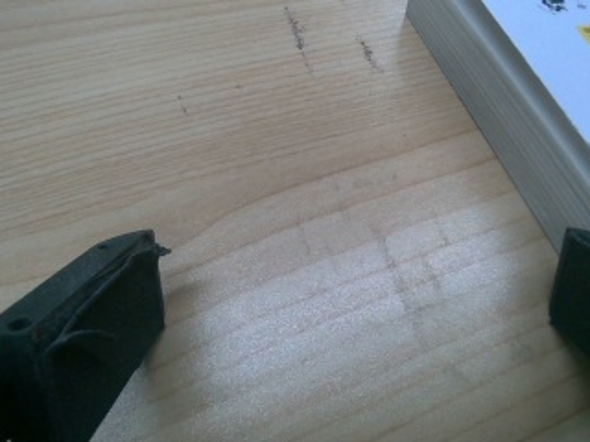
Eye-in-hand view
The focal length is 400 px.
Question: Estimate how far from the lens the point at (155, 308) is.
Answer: 3.3 inches, roughly.

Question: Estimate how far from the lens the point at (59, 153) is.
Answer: 4.9 inches, roughly.

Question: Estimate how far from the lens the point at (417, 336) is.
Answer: 3.7 inches, roughly.

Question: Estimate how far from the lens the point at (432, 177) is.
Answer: 4.4 inches, roughly.

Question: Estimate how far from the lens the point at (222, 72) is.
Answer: 5.3 inches, roughly.

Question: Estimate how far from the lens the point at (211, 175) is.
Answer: 4.6 inches, roughly.

